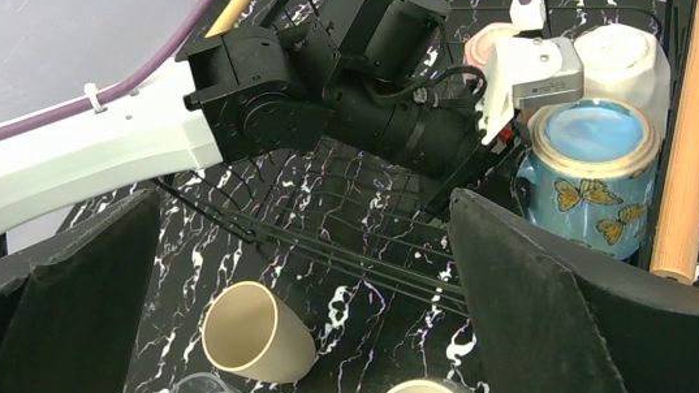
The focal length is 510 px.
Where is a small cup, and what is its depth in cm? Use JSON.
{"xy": [255, 338], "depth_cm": 50.0}
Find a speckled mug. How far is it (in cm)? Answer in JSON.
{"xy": [589, 168], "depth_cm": 34.4}
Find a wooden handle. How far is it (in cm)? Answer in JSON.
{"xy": [674, 243], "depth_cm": 25.2}
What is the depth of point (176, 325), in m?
0.615
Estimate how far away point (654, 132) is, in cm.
34.6
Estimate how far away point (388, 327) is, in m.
0.497
